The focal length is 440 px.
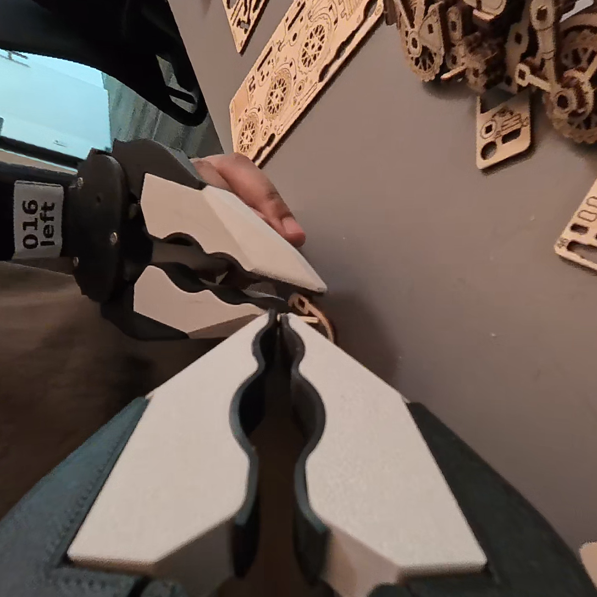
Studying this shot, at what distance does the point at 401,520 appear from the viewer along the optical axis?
0.218ft

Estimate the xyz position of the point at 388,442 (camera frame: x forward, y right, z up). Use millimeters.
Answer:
(82, 17, -28)

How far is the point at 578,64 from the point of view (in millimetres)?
153

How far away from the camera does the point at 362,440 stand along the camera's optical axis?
8.3 centimetres

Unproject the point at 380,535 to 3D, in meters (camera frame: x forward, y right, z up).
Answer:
(0.064, 0.012, -0.037)

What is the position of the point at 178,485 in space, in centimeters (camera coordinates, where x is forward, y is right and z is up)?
(7.1, -2.1, -3.2)

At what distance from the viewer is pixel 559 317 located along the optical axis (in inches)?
6.34

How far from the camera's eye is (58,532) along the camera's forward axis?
0.202 feet

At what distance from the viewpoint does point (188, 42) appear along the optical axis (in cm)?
54.2

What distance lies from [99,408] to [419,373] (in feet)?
0.619

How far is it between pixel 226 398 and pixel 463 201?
0.153 m

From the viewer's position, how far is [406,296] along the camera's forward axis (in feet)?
0.718

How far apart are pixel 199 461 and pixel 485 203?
166 mm

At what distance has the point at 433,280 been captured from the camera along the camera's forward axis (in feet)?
0.683

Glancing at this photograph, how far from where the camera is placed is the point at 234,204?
0.587ft

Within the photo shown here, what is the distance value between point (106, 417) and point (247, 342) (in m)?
0.188
